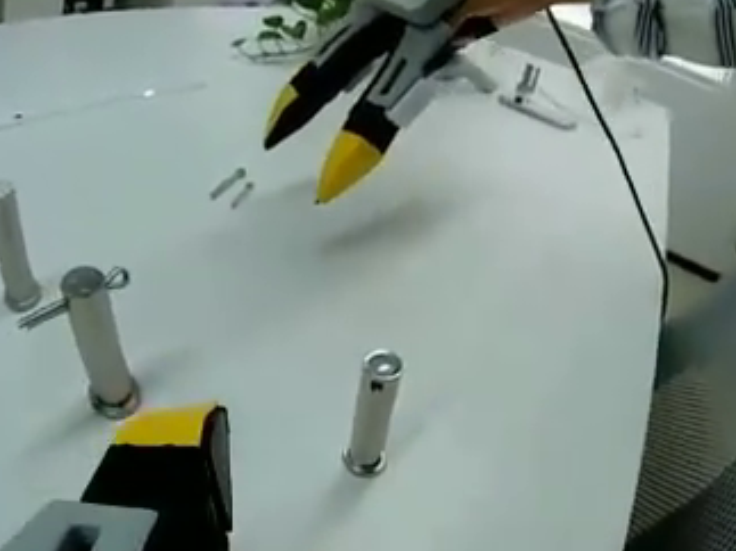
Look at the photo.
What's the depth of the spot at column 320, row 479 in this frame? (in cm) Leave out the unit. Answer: 19.1
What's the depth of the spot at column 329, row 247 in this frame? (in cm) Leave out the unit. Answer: 33.3
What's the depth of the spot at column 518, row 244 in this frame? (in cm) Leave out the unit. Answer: 38.8
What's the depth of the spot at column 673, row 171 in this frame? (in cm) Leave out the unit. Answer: 195.0
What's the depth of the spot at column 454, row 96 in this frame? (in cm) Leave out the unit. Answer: 77.2
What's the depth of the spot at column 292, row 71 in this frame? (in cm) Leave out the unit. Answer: 69.8
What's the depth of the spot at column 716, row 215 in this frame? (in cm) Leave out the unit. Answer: 189.2
